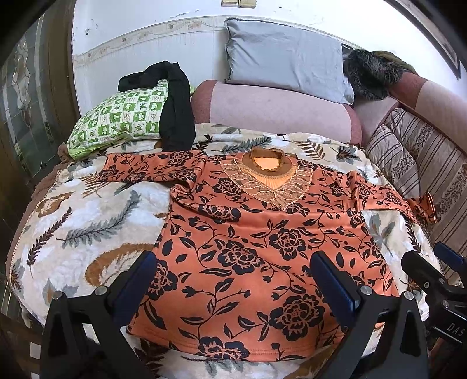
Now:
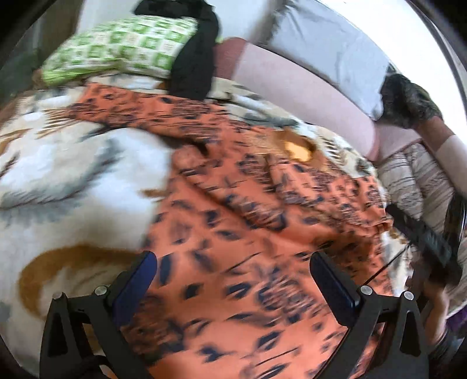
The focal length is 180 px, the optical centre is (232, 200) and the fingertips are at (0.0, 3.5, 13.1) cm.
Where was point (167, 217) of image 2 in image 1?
[168, 224]
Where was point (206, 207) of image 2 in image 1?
[190, 216]
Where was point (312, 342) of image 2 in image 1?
[262, 289]
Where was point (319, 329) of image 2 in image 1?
[270, 280]
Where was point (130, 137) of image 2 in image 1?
[144, 187]
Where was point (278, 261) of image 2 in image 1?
[237, 238]
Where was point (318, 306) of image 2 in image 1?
[270, 265]
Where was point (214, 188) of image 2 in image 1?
[193, 204]
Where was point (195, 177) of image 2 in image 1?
[180, 201]
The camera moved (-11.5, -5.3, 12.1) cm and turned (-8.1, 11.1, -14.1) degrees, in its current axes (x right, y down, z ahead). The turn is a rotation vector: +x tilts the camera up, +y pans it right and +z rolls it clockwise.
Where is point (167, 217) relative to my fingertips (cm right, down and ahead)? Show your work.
Same point in image 1: (168, 224)
Lens distortion: too large to triangulate
Depth ≈ 17.3 cm
Right of the camera ≈ -6.6 cm
Down from the camera ≈ 1.7 cm
From the fingertips = (right, down, depth) - fingertips = (-6.6, 1.7, 17.3) - (0.0, 3.5, 13.1) = (-6.6, -1.8, 4.2) cm
Is that point where the fingertips would close? no
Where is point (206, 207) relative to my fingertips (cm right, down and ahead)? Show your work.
Same point in image 1: (190, 216)
Lens distortion: small
Corrected for the turn = (190, 216) rotated by (8.1, -11.1, 14.1) degrees = (152, 175)
Disparity in x = 152 - 206 = -54 px
Pixels from centre = 152 - 232 = -80 px
Depth = (focal length * move right - pixels from centre * move ahead) / disparity = (180 * (-11.5) - (-80) * 12.1) / (-54) = (-2070 - (-968)) / (-54) = -1102 / (-54) = 20.4 cm
Right of the camera = (x - centre x) * depth / focal length = (206 - 232) * 20.4 / 180 = -2.9 cm
Down from the camera = (y - centre y) * depth / focal length = (207 - 200) * 20.4 / 180 = 0.8 cm
From the fingertips = (right, down, depth) - fingertips = (-2.9, 0.8, 20.4) - (0.0, 3.5, 13.1) = (-2.9, -2.7, 7.3) cm
Is that point where the fingertips would close? no
